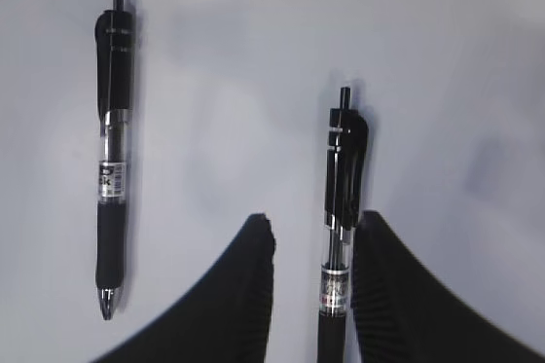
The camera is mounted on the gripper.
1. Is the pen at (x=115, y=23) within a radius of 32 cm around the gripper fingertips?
yep
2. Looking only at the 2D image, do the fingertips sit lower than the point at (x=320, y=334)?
nope
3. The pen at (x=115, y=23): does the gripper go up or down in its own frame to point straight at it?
up
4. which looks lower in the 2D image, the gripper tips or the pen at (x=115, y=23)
the gripper tips
